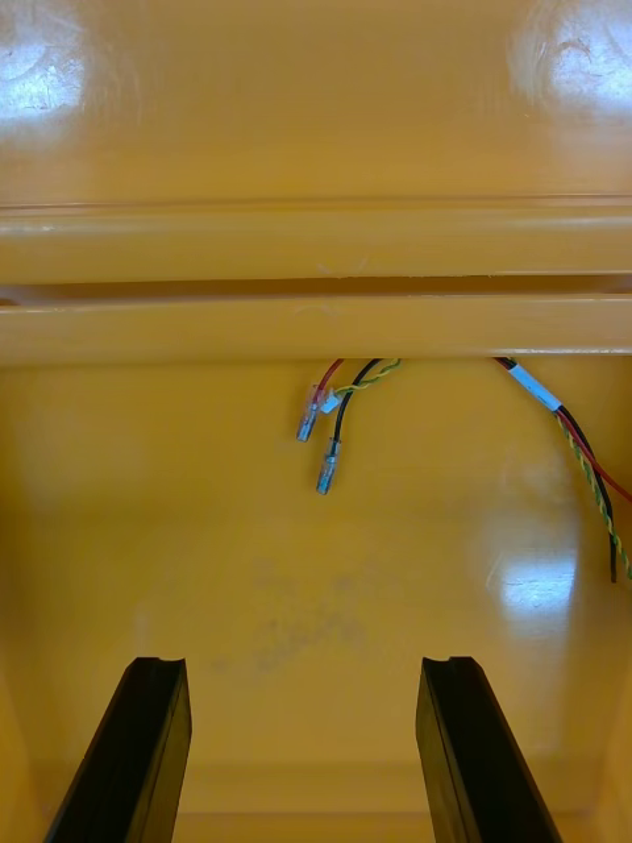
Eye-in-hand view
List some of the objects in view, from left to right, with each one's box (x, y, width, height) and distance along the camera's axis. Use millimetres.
wire with clear connector: [296, 358, 48, 85], 197 mm
wire with clear connector: [316, 358, 66, 137], 205 mm
black and red wire bundle: [495, 357, 137, 225], 201 mm

